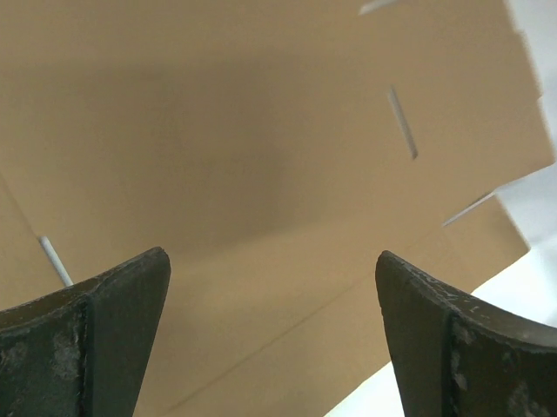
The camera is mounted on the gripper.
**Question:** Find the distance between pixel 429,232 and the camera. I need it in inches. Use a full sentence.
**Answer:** The depth of pixel 429,232 is 12.2 inches.

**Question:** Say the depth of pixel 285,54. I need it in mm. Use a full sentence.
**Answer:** Pixel 285,54 is at a depth of 254 millimeters.

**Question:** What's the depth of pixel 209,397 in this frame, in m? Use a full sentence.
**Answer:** In this image, the depth of pixel 209,397 is roughly 0.231 meters.

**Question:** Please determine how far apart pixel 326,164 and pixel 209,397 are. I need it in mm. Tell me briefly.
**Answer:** Straight-line distance, pixel 326,164 to pixel 209,397: 171 millimeters.

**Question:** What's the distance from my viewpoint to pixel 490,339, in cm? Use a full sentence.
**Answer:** Looking through the camera, pixel 490,339 is about 6.4 centimeters away.

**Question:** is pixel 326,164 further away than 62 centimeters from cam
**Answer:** No

